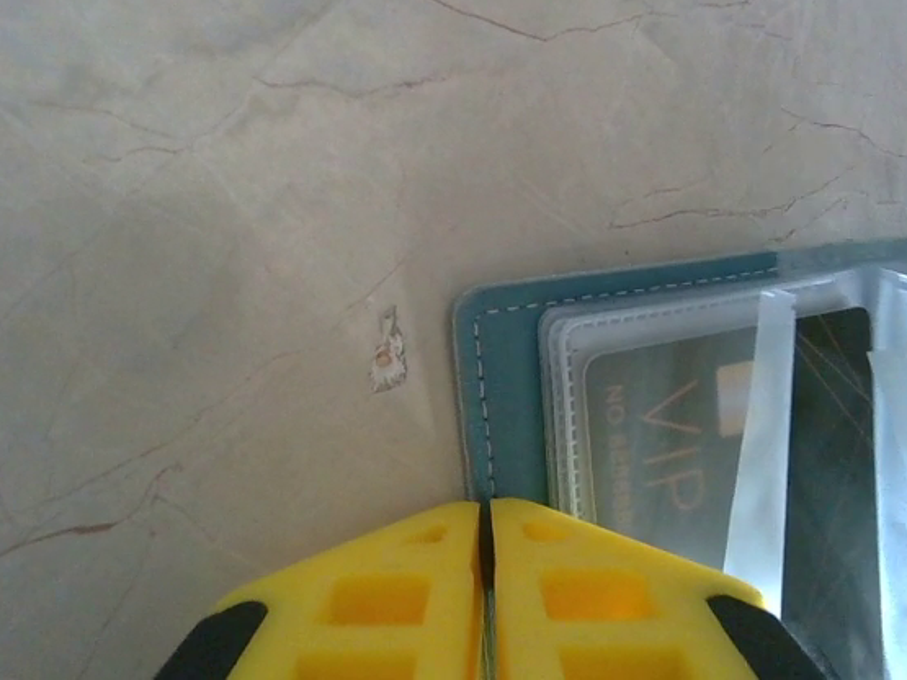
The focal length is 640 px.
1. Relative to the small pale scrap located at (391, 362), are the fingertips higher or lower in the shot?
lower
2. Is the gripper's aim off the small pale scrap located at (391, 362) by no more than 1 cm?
no
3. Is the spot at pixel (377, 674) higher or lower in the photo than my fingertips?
lower
